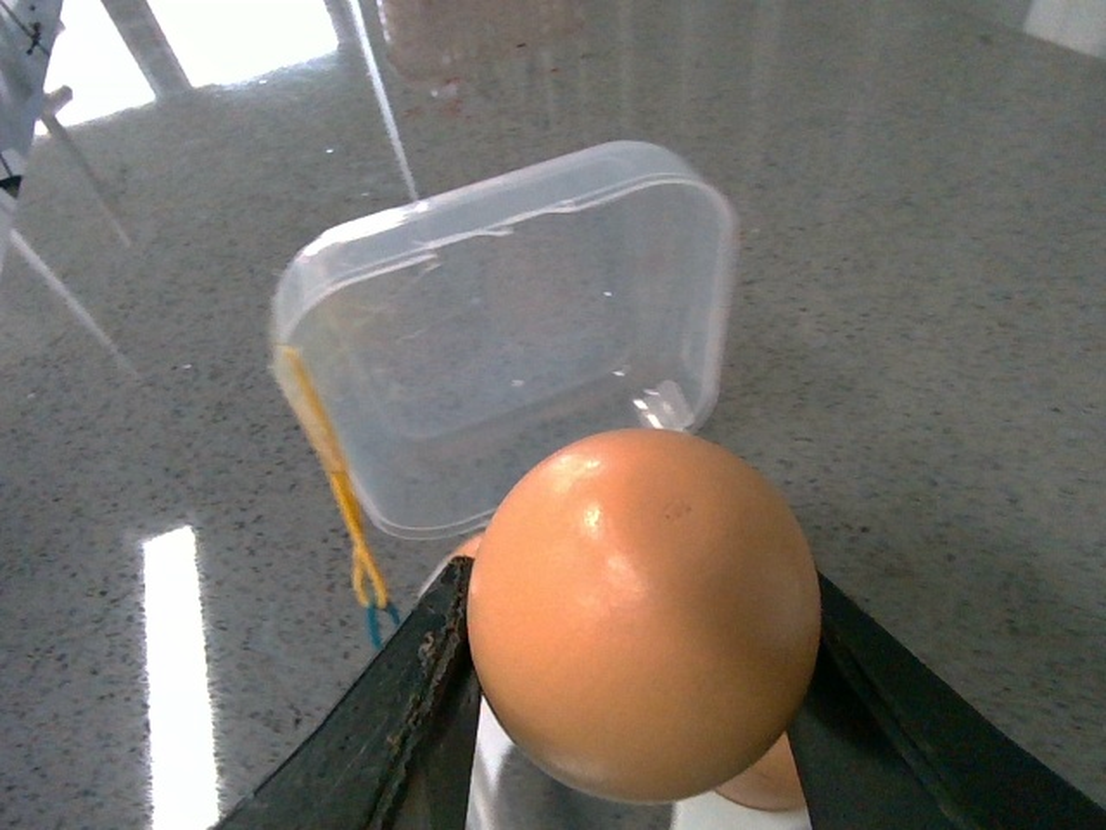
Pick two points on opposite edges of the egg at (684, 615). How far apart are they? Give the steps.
True size: about 3.9 cm
Endpoints: (469, 615), (819, 615)
Apparent size = 819 - 469 = 350 px
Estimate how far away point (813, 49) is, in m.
0.489
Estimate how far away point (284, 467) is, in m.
0.275
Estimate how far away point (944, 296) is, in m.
0.297
